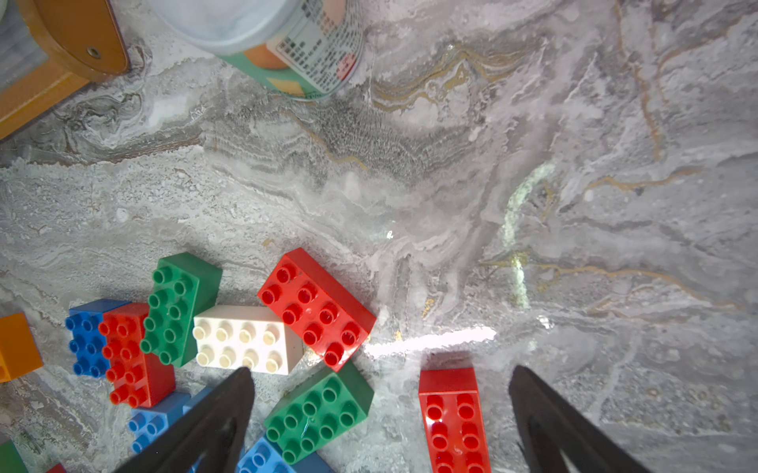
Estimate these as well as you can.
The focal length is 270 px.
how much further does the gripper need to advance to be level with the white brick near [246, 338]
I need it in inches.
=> 2.1
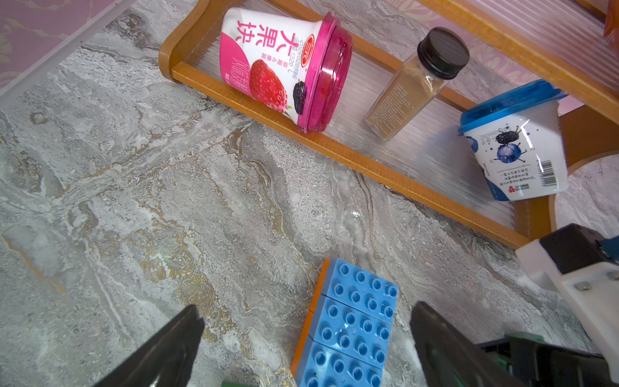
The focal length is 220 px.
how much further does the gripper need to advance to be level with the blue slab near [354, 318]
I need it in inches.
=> 2.1
